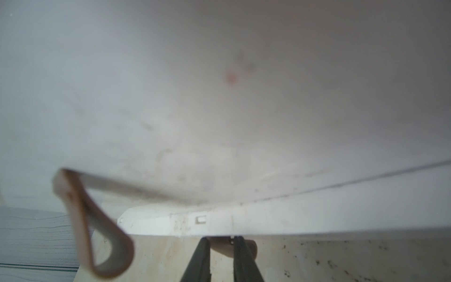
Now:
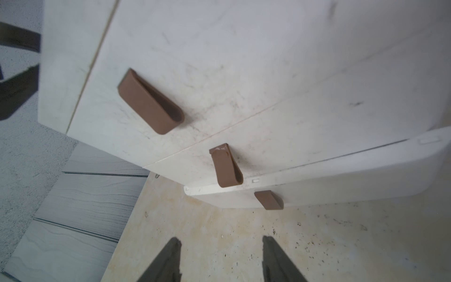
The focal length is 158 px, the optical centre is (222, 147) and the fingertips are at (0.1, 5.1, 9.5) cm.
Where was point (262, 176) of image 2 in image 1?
[211, 211]
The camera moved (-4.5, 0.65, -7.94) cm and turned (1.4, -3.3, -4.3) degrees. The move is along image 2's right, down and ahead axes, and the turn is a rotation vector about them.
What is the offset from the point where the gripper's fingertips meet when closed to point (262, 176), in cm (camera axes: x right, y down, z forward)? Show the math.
In image 1: (211, 211)
Lens distortion: small
Corrected for the turn = (211, 211) rotated by (-1.4, 3.3, 4.3) degrees = (215, 215)
Parallax in x = 215 - 262 = -47 px
Pixels from centre = 215 - 222 = -7 px
Depth = (focal length × move right - pixels from centre × move ahead) / parallax = (158 × (-4.5) - (-7) × (-7.94)) / (-47) = (-711 - 55.58) / (-47) = -766.58 / (-47) = 16.3 cm
Right of the camera ≈ 4.1 cm
Down from the camera ≈ 2.7 cm
Offset = (right, down, depth) - fingertips = (4.1, 2.7, 16.3) - (0.1, 5.1, 9.5) = (4.0, -2.4, 6.8) cm
Between the fingers? no
